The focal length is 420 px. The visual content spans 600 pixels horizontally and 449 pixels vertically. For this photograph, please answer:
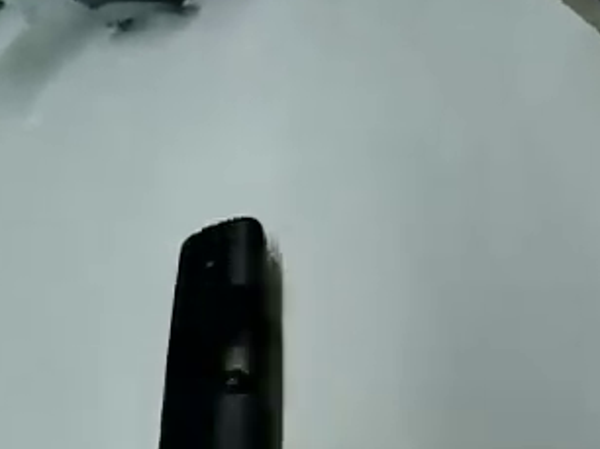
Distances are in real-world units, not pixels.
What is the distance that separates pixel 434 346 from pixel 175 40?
12.60 inches

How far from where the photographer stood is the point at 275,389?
0.447ft

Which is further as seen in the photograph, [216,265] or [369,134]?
[369,134]

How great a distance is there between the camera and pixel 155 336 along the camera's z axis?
15.7cm

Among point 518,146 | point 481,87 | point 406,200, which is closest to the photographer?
point 406,200

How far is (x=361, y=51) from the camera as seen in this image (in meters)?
0.280

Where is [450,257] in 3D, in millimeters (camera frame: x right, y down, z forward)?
(64, 11, 169)

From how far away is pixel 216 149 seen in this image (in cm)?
22.4

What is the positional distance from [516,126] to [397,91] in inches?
2.93

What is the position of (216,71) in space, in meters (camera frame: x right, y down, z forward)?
(-0.053, -0.113, 0.282)

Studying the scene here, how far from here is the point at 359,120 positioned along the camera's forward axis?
22.8cm

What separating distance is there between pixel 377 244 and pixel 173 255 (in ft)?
0.295

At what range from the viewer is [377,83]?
0.252m

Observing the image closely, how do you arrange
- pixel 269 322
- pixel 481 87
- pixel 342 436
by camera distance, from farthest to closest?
pixel 481 87 → pixel 269 322 → pixel 342 436

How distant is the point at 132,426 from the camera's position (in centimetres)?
13.4

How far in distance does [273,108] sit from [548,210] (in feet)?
0.521

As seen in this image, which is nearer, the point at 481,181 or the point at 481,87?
the point at 481,181

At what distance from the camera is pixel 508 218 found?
180 mm

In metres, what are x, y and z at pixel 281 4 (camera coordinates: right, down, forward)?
(-0.007, -0.211, 0.354)

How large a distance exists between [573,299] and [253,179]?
0.522 feet

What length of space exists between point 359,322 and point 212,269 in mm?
59

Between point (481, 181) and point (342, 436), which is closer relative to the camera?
point (342, 436)

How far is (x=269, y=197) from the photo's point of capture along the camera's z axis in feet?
0.647
